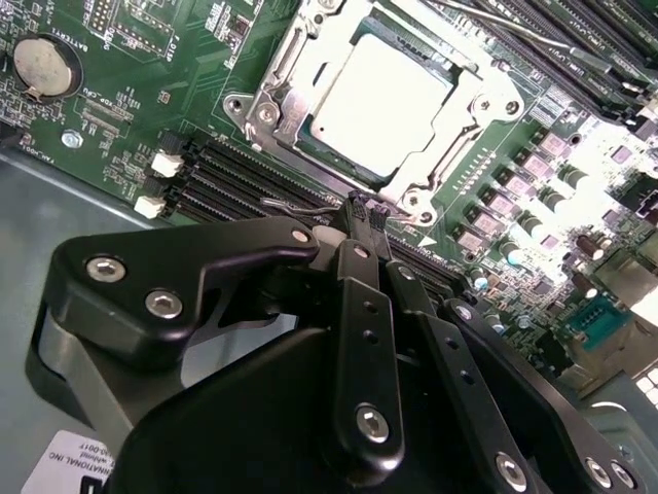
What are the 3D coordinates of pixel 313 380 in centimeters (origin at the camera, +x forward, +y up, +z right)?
(7.7, -2.6, -0.3)

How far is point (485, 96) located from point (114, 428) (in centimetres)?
15.5

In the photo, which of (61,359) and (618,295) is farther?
(618,295)

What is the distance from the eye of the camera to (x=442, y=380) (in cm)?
8.2

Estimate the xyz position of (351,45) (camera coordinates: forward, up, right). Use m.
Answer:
(0.144, 0.070, 0.008)

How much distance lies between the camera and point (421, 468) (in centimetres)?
6.8

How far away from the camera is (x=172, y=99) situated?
0.522 feet

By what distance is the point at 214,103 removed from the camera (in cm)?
16.0

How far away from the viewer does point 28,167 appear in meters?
0.166

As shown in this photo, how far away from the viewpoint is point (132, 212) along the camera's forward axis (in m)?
0.179

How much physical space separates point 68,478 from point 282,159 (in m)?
0.124

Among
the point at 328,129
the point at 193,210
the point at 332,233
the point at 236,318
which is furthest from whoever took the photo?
the point at 193,210

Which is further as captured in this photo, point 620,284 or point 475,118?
point 620,284

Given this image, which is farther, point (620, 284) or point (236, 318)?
point (620, 284)

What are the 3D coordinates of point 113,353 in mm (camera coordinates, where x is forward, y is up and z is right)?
(70, -19, -37)

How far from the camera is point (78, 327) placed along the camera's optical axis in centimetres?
7.0

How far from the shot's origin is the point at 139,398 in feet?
0.217

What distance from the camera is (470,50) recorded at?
5.89 inches

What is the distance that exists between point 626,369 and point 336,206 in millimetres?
156

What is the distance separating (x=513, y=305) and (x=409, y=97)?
0.402 ft

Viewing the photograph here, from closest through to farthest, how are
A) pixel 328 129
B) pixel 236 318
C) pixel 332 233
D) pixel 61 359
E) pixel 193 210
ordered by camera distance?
pixel 61 359, pixel 236 318, pixel 332 233, pixel 328 129, pixel 193 210

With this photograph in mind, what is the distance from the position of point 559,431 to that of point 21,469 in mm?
322

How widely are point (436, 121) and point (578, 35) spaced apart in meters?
0.058
